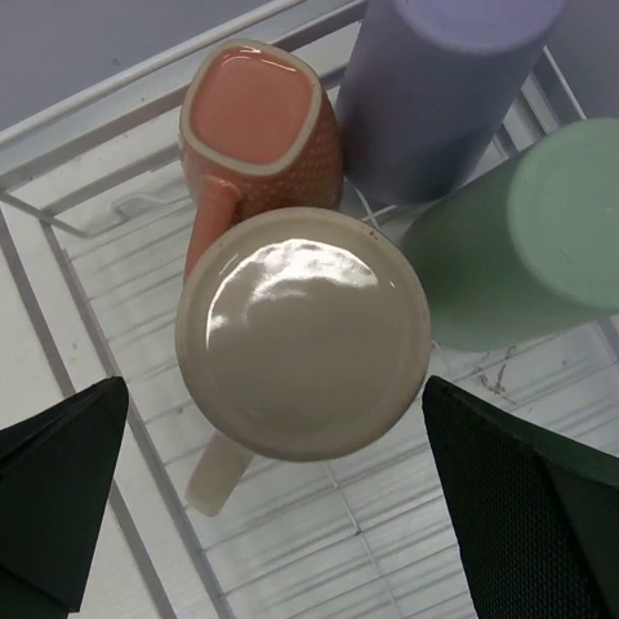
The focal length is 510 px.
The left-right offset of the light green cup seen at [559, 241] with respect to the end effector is 88 millimeters right.
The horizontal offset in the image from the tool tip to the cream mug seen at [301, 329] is 9 millimeters right.
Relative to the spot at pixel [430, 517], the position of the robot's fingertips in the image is higher.
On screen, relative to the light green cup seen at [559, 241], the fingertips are lower.
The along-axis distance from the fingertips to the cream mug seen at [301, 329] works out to 8 millimeters.
